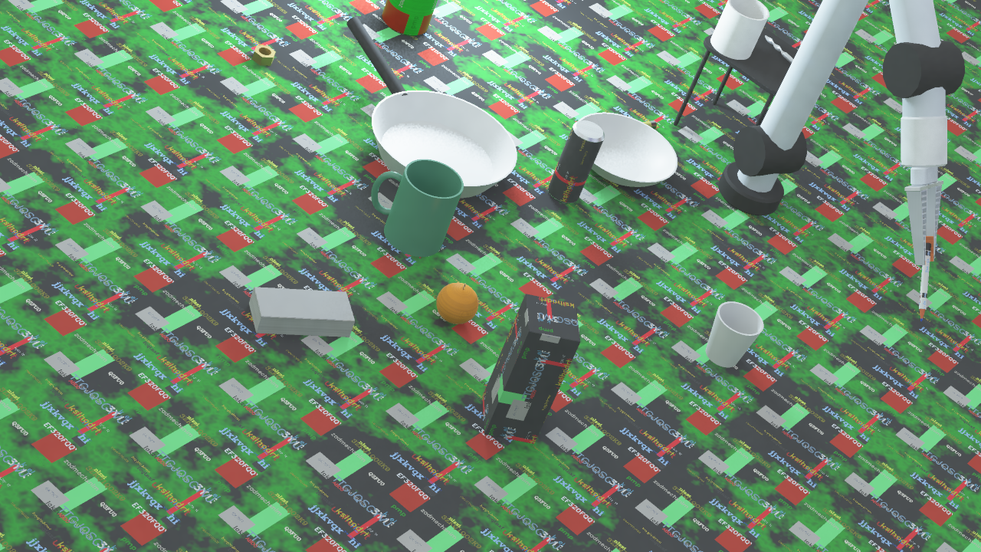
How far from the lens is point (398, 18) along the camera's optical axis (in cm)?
342.2

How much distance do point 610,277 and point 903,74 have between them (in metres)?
0.537

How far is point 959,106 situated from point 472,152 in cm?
111.9

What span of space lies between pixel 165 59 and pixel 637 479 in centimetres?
103.3

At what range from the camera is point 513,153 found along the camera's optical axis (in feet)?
10.510

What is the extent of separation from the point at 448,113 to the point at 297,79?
251 millimetres

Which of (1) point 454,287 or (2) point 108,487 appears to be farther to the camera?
(1) point 454,287

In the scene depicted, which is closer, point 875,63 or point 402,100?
point 402,100

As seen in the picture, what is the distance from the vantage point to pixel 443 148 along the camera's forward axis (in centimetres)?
322.2

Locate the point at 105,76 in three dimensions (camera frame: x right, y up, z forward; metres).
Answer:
(-0.594, 0.308, 3.099)

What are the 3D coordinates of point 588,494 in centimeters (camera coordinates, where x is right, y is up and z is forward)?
(13.2, -29.7, 272.4)

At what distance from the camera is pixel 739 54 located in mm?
3364

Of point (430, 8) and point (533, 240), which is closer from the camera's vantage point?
point (533, 240)

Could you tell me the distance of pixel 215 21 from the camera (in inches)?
130.07

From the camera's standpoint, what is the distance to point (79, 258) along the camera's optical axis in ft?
9.082

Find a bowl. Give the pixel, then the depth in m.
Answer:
[631,152], 3.376 m

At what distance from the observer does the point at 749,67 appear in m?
3.363

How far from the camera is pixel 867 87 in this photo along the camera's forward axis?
3.799m
